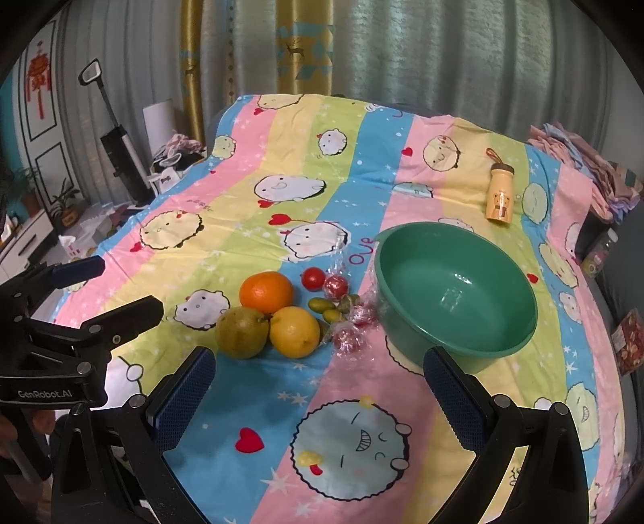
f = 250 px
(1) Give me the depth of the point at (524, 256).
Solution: around 15.3 inches
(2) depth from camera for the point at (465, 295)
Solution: around 12.3 inches
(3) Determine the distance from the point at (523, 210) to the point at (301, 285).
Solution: around 23.7 inches
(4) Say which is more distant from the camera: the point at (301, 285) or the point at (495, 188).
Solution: the point at (495, 188)
